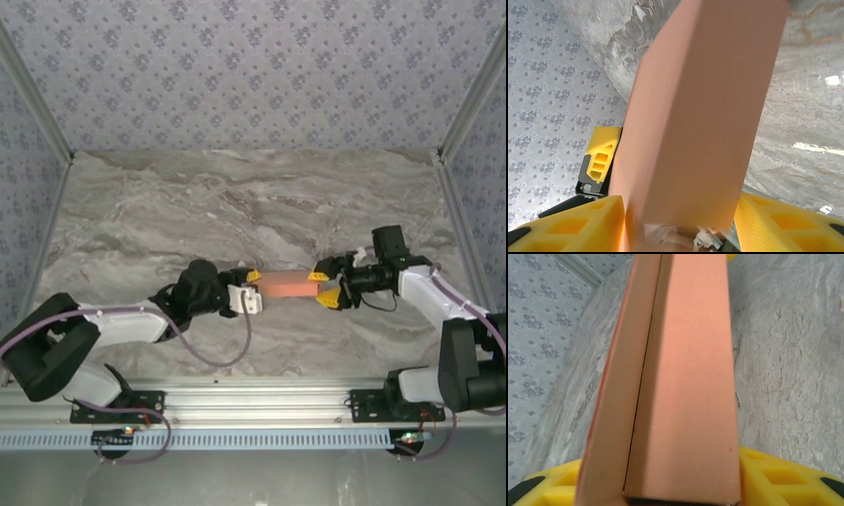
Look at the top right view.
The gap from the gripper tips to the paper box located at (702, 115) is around 1.7 inches.
